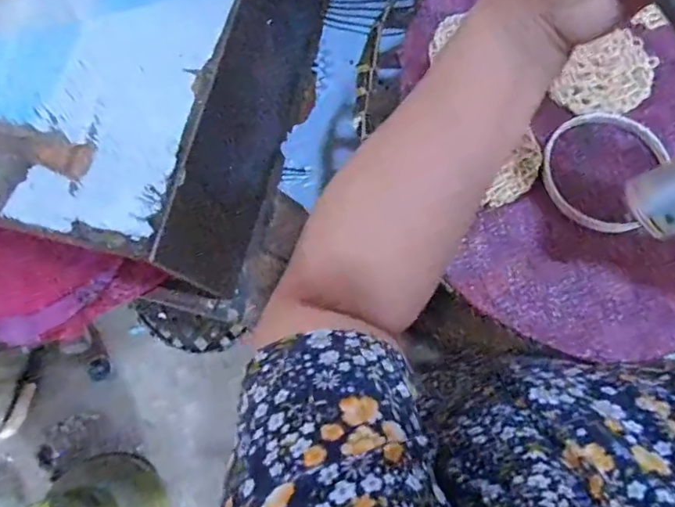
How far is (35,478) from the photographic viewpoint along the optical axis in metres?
1.41

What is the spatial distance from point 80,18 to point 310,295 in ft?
1.00

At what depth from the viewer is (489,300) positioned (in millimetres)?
371

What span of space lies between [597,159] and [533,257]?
0.325 ft

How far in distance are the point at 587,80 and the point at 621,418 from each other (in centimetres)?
25.1

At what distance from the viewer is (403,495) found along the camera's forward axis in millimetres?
205

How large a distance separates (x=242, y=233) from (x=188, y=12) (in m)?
0.26

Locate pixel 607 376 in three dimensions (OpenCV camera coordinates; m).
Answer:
(0.153, 0.068, 0.311)

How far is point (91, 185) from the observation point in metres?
0.38

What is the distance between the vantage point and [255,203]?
23.99 inches

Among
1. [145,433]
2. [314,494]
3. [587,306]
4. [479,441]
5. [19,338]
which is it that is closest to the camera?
[314,494]

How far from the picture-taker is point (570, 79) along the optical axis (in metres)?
0.40

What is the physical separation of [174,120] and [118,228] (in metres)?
0.09

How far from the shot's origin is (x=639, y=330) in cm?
36.2

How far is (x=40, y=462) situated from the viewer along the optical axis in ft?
4.43

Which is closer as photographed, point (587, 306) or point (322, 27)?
point (587, 306)

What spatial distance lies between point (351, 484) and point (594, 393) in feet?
0.54

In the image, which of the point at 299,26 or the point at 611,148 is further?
the point at 299,26

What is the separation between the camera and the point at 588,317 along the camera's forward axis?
0.37 m

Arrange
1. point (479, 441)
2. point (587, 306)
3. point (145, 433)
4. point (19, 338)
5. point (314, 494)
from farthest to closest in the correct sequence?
point (145, 433) > point (19, 338) > point (587, 306) > point (479, 441) > point (314, 494)

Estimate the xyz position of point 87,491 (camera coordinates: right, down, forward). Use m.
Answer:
(-0.547, 0.513, 1.218)

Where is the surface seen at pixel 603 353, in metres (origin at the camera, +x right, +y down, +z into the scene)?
(0.174, 0.063, 0.359)

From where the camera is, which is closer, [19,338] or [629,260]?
[629,260]
